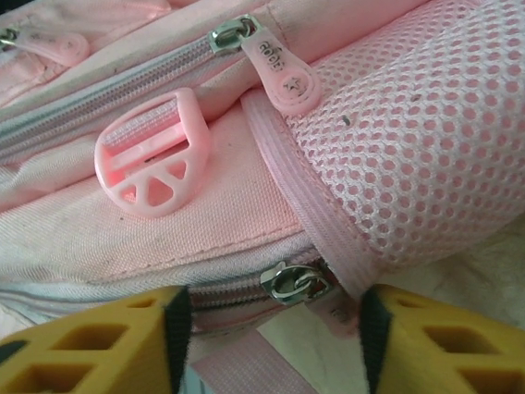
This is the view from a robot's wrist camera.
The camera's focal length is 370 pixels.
Where would you grab the pink buckle, its right or left side, to pull it out toward the nearest side edge of the image? left
Which border of the frame, left or right, lies nearest the pink bag fabric at pixel (434, 137)? right
